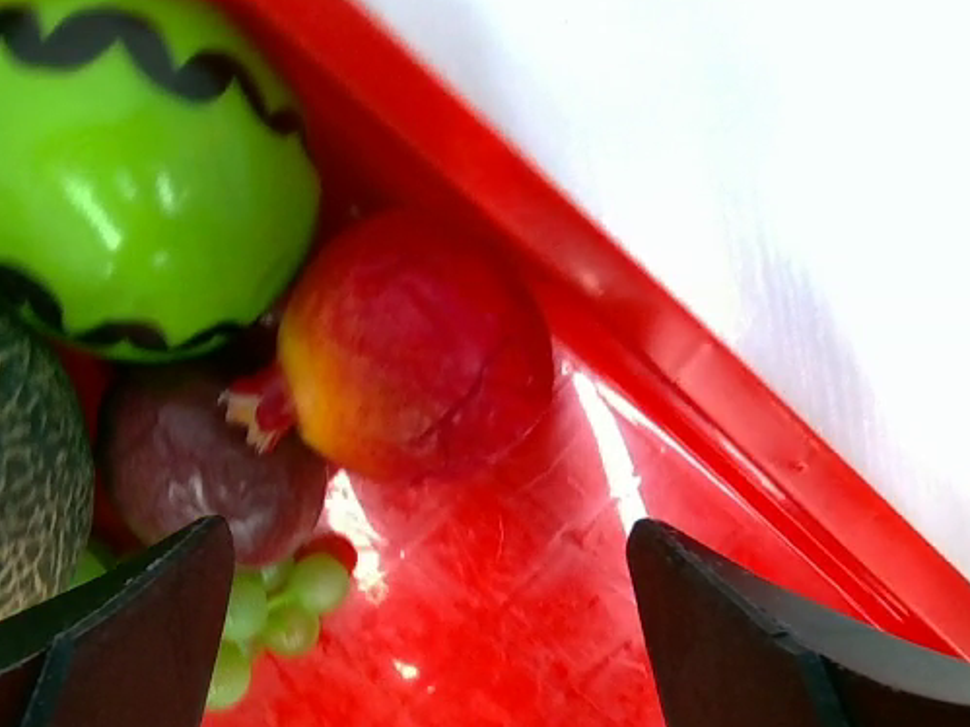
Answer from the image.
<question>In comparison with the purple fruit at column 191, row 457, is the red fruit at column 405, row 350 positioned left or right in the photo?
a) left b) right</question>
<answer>b) right</answer>
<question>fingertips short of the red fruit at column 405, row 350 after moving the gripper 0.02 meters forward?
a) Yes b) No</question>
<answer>a) Yes</answer>
